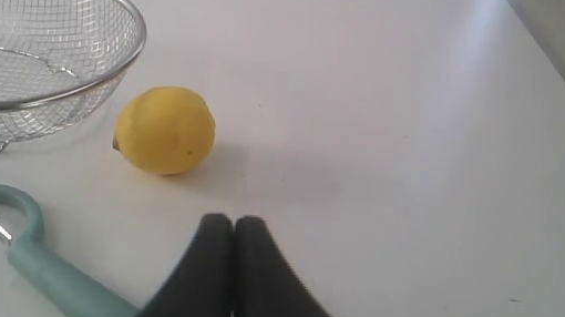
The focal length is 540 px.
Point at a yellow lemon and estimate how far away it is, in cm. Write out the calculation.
Position in the image: (166, 129)
Opposite edges: (115, 131), (215, 131)
Span in the image = 215 − 115 = 100 px
Real span ≈ 6.5 cm
Depth = focal length × real span ÷ span in the image = 540 × 6.5 ÷ 100 = 35.1 cm
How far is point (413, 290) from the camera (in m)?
0.309
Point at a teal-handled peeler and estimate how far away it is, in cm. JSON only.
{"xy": [45, 268], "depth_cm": 28.9}
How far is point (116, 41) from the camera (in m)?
0.427
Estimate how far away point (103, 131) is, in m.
0.406
